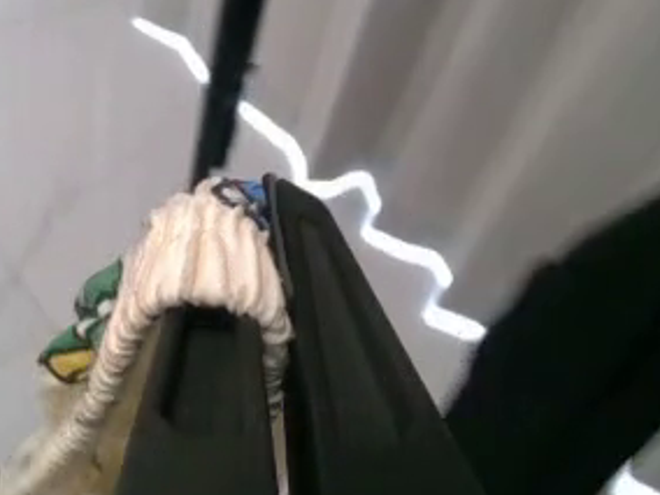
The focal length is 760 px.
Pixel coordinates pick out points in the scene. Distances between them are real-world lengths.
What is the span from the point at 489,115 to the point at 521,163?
0.285 ft

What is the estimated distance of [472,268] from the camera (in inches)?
49.95

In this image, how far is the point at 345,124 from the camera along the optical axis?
1.354 m

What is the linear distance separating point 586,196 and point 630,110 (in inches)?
5.53

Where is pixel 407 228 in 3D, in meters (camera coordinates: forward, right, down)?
(1.365, 0.129, -0.034)

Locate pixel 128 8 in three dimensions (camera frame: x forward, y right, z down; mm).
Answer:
(1654, -456, -546)

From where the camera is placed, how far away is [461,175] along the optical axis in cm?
124.7

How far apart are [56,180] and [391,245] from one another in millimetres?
613

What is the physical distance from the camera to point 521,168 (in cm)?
114.6

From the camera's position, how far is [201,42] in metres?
1.558

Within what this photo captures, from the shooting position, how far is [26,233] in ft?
4.010

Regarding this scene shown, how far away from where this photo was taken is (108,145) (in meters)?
1.388

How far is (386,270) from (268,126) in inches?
14.91

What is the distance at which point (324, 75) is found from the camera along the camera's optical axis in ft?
4.362

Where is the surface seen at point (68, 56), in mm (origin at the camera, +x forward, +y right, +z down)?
(1516, -550, -403)

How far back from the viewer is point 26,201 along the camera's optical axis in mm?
1263
